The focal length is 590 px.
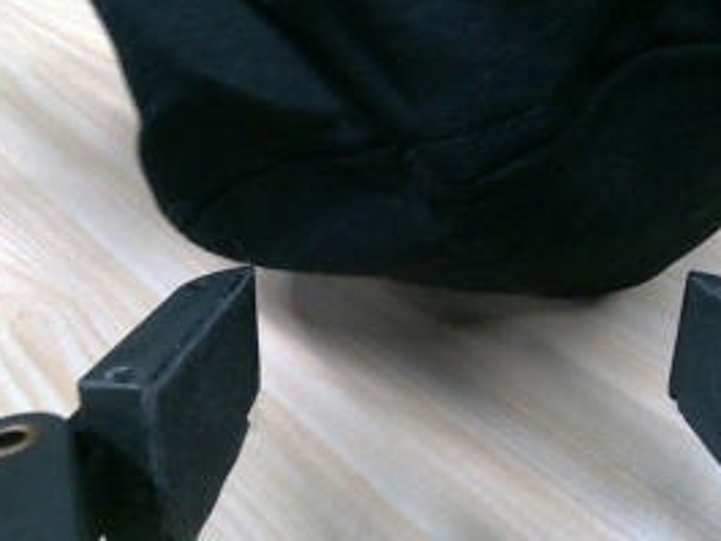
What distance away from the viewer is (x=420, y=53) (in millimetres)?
107

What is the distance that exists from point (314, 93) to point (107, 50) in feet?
1.016

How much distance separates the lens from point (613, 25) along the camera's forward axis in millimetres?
102

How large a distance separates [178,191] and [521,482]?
0.107m

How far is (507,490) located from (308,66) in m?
0.106

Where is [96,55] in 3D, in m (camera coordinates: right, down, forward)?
(-0.158, -0.130, 0.365)

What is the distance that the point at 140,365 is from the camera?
0.069 meters

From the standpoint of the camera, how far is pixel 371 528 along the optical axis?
0.137 metres

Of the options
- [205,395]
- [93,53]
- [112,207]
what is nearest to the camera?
[205,395]

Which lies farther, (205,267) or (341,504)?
(205,267)

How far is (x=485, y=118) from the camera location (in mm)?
110

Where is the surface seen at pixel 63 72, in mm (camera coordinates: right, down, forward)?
(-169, -114, 350)

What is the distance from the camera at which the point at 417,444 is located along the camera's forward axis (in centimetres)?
15.2

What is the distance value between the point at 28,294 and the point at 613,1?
198mm

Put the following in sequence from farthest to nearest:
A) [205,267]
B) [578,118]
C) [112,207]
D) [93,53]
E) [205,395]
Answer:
1. [93,53]
2. [112,207]
3. [205,267]
4. [578,118]
5. [205,395]

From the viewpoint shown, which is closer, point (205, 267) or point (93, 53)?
point (205, 267)

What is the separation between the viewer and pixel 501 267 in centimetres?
13.9

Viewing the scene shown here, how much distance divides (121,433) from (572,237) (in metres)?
0.101

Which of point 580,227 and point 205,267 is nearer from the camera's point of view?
point 580,227

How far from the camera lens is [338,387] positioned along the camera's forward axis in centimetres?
16.7

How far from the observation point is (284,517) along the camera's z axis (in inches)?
5.56

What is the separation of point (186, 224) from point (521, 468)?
0.333 feet

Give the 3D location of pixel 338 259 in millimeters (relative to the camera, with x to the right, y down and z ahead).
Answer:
(-5, -3, 140)
